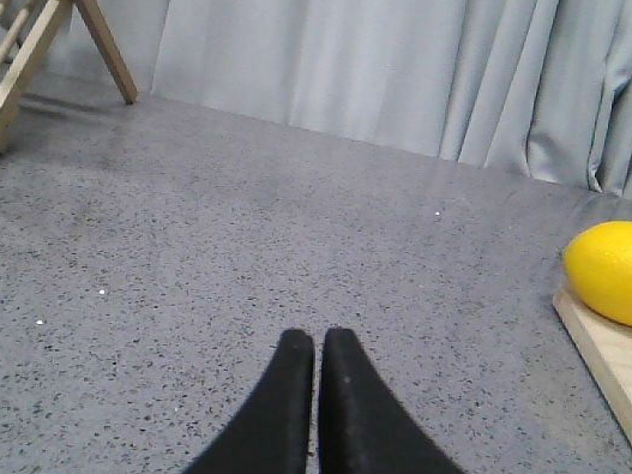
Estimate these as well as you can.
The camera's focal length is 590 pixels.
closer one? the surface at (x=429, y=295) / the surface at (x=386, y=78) the surface at (x=429, y=295)
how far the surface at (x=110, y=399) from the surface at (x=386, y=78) 0.549 metres
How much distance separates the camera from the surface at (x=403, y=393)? 0.315 metres
